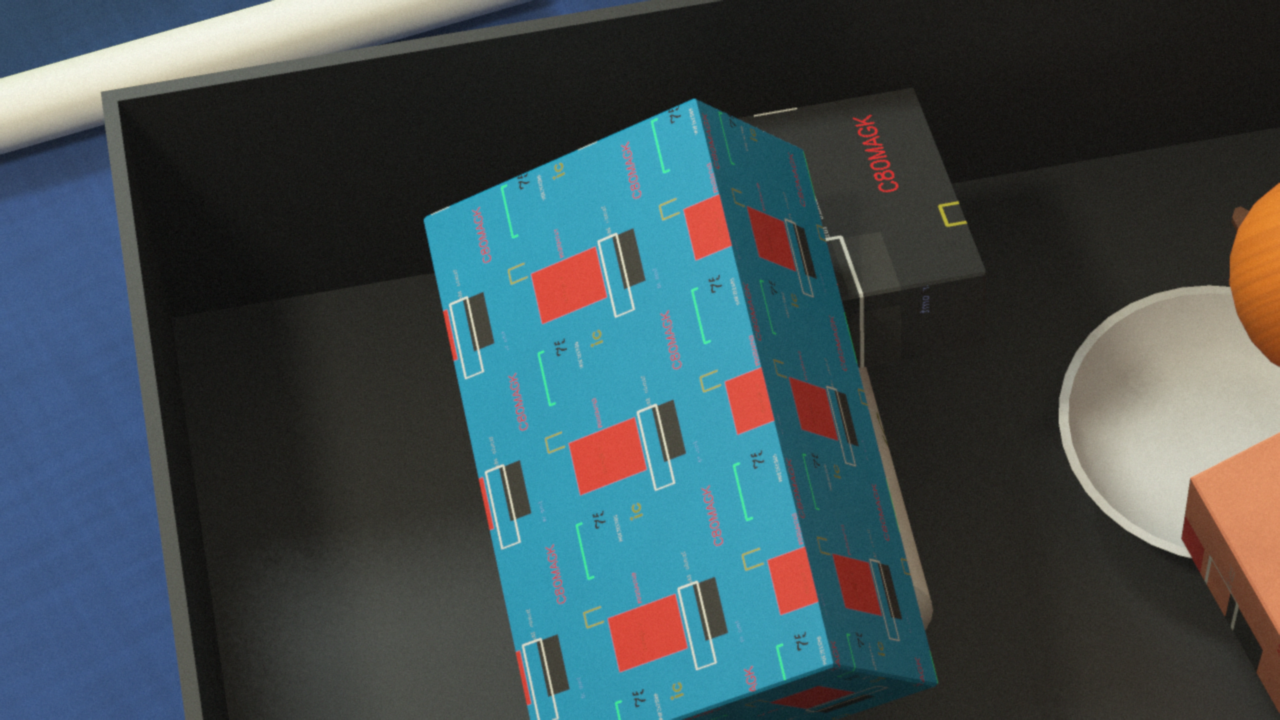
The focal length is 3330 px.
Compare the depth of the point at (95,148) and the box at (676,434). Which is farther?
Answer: the point at (95,148)
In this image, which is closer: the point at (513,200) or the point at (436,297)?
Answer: the point at (513,200)
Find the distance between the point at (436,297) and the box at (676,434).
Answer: about 0.214 m
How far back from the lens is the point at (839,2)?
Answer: about 1.022 m
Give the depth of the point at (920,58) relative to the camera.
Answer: about 1.054 m
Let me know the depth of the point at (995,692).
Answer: about 1.011 m
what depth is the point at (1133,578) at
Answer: about 1.032 m
